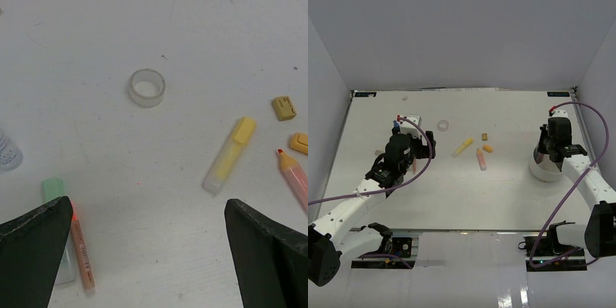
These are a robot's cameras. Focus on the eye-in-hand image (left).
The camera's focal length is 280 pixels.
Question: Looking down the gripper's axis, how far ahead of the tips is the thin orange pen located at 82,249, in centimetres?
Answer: Around 4.9 cm to go.

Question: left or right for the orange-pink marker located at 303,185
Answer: Right.

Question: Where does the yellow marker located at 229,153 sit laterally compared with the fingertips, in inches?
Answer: Estimate: 3.8 in to the right.

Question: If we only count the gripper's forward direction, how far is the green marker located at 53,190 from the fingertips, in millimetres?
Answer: It's 108 mm.

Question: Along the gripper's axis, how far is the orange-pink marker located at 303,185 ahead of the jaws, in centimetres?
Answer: Roughly 13.1 cm ahead of the tips.

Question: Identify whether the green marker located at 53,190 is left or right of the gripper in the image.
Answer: Pretty sure it's left.

